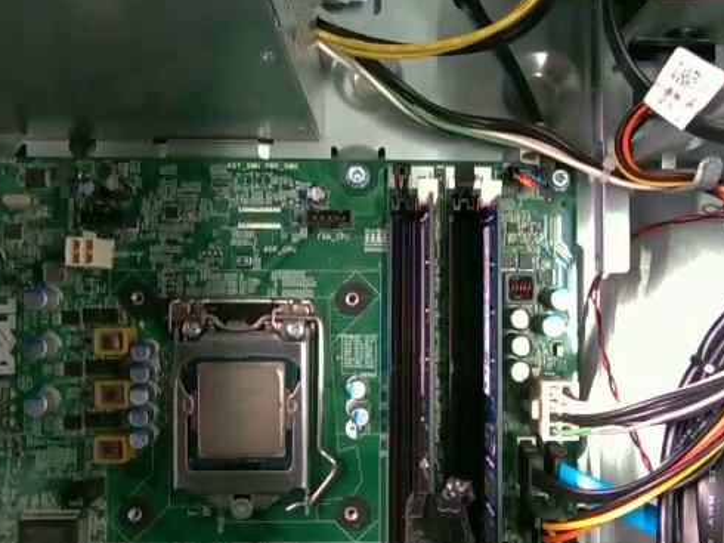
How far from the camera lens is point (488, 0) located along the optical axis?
0.733 feet

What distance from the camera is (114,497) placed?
0.677ft

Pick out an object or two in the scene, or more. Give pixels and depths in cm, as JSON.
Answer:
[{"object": "green motherboard", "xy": [64, 298], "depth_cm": 21.1}, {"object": "metal processor socket", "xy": [243, 416], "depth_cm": 20.1}]

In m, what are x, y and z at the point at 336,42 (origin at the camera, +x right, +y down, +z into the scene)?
(-0.008, -0.076, 0.197)

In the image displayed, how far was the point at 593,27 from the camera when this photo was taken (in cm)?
22.0

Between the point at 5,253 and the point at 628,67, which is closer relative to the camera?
the point at 628,67

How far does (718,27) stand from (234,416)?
0.713ft

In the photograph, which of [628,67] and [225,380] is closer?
[628,67]

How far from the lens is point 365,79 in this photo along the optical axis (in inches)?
8.00

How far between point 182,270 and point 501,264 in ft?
0.370

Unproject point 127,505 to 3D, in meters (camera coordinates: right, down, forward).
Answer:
(-0.081, 0.081, 0.206)

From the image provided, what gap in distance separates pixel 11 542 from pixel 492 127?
0.221 meters

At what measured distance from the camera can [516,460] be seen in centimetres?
19.2

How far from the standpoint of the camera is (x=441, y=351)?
203 mm

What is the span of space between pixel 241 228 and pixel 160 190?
0.032 m

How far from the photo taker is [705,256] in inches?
8.69

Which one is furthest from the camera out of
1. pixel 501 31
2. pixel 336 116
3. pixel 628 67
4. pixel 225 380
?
pixel 336 116

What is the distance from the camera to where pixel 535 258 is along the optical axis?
207 millimetres
